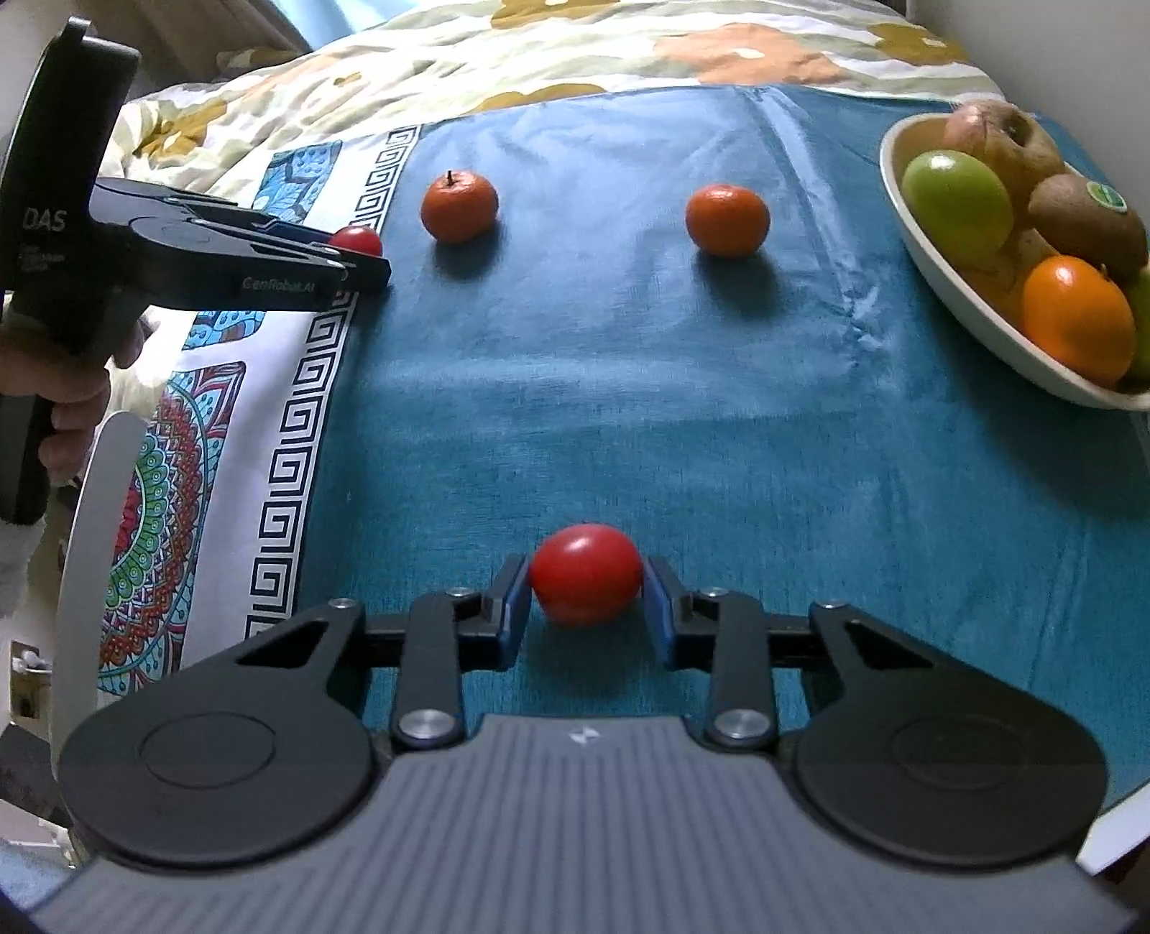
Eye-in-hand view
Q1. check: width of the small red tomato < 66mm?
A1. Yes

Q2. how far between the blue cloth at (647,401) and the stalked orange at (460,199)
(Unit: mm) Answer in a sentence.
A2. Measured point to point, the blue cloth and the stalked orange are 137mm apart.

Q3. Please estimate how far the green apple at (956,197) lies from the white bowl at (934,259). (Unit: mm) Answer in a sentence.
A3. The straight-line distance between the green apple and the white bowl is 37mm.

